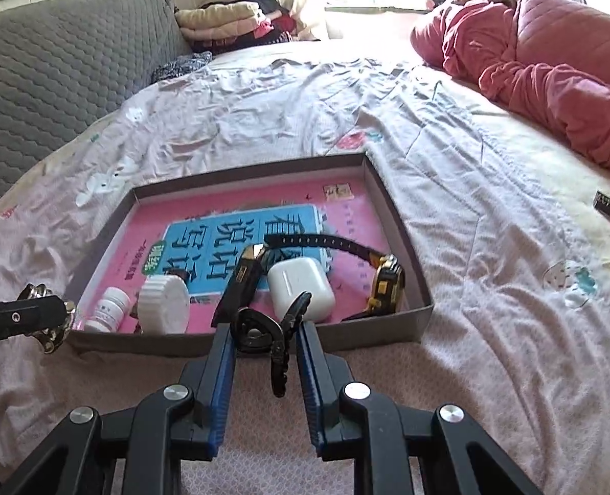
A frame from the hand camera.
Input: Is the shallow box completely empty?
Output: No, it holds several items.
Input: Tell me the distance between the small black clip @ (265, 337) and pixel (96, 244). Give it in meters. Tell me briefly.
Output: My estimate is 0.266m.
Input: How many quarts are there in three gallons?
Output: There are 12 quarts in three gallons.
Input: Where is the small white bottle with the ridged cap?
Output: The small white bottle is in the shallow box, at its left end.
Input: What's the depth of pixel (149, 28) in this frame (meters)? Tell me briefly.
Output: About 1.155m.
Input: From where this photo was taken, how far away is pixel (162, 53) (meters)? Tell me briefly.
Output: Maybe 1.268m.
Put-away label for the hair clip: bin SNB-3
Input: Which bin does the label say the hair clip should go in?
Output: The label says the hair clip should go in bin SNB-3.
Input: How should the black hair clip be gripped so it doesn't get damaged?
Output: Gently, without bending its teeth.
